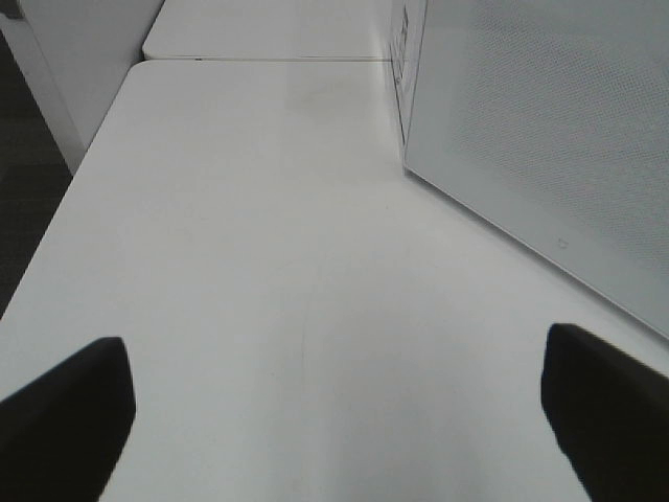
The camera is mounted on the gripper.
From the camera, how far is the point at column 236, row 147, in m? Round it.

0.58 m.

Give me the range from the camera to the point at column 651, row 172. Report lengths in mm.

308 mm.

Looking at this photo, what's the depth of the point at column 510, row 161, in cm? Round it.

41 cm.

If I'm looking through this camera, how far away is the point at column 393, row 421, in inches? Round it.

15 in.

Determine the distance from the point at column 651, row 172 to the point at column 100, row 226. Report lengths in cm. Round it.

46 cm.

